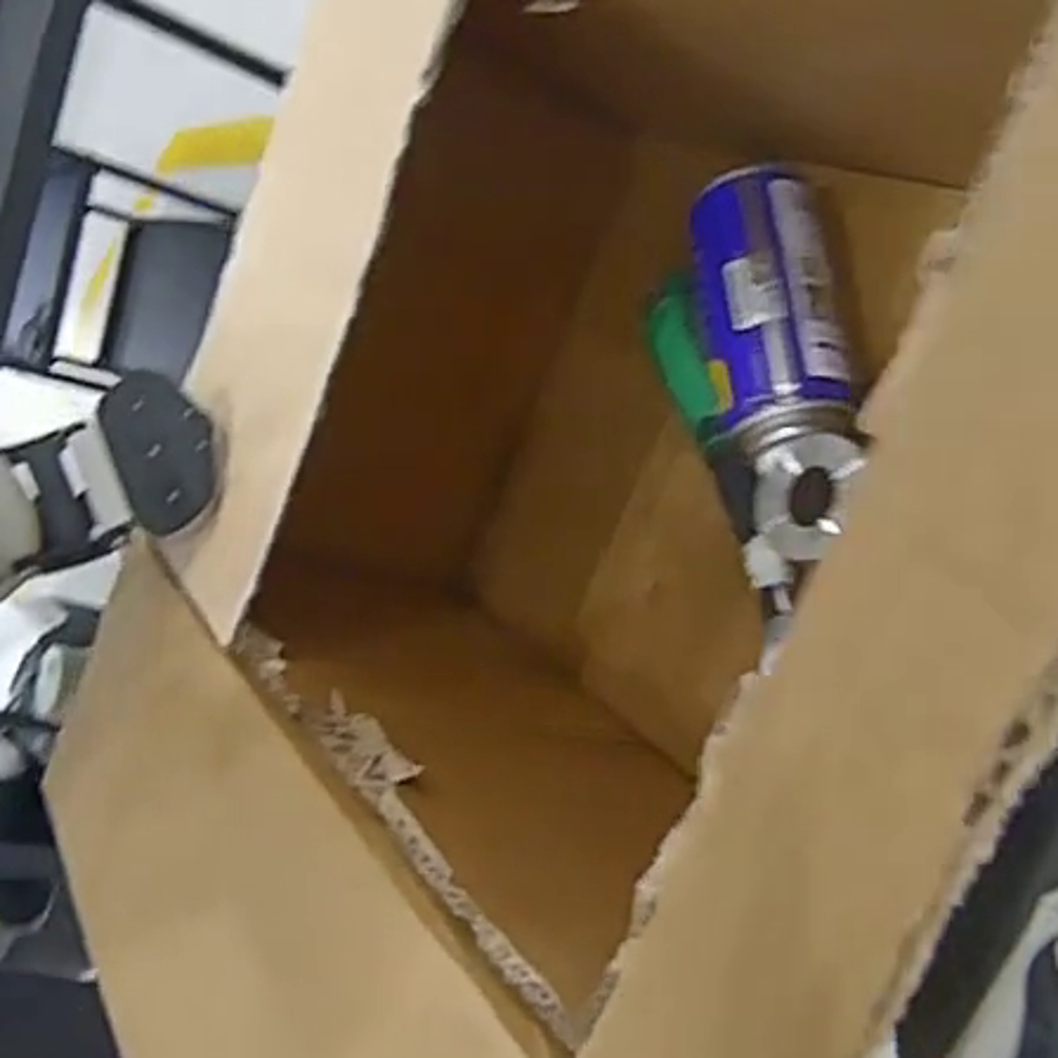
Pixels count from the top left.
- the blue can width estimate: 4.6 cm
